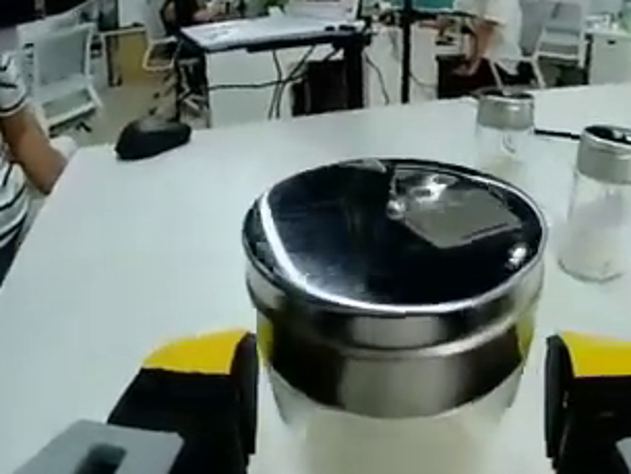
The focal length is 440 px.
Report the depth value at the table at pixel column 116, row 247.
Answer: 30.4 centimeters
Report the depth value at point column 166, row 139.
Answer: 49.0 centimeters
Report the depth value at the seasoning bottle at pixel column 394, row 350.
Answer: 7.1 centimeters
Report the depth value at point column 181, row 189.
Answer: 39.0 centimeters
Report the depth value at point column 536, row 143.
Answer: 44.1 centimeters
Report the depth value at point column 489, row 311.
Answer: 7.0 centimeters
